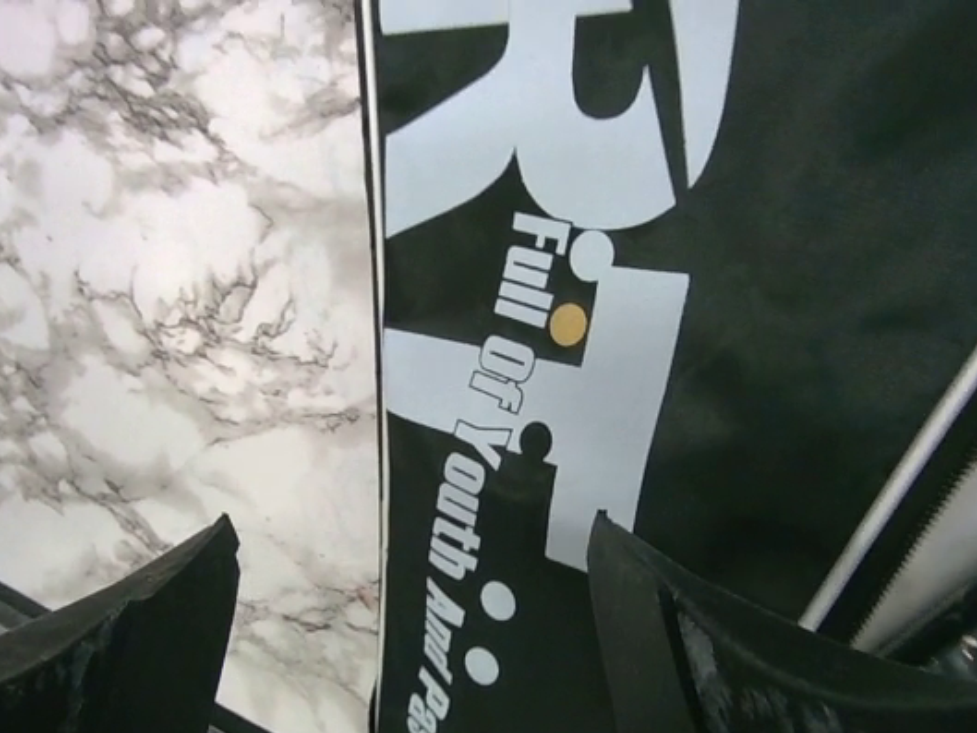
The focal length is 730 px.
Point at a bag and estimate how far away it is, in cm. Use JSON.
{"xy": [700, 250], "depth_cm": 17.6}
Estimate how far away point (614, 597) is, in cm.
12.9
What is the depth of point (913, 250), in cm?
14.8
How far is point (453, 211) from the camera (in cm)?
21.7
